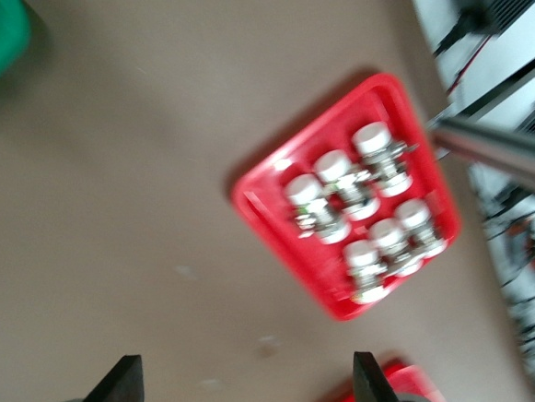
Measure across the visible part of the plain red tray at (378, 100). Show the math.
Physical size ≈ 26.4 cm
Opposite edges: (282, 260), (429, 145)
Apparent size = √((429 − 282)² + (260 − 145)²) = 187 px
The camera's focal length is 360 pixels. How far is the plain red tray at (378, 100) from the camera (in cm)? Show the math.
Depth = focal length × physical size / apparent size = 360 × 26.4 / 187 = 50.8 cm
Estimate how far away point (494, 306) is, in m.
0.774
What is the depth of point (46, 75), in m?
0.359
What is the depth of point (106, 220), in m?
0.445
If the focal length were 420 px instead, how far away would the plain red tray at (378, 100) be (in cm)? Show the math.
Depth = focal length × physical size / apparent size = 420 × 26.4 / 187 = 59.3 cm
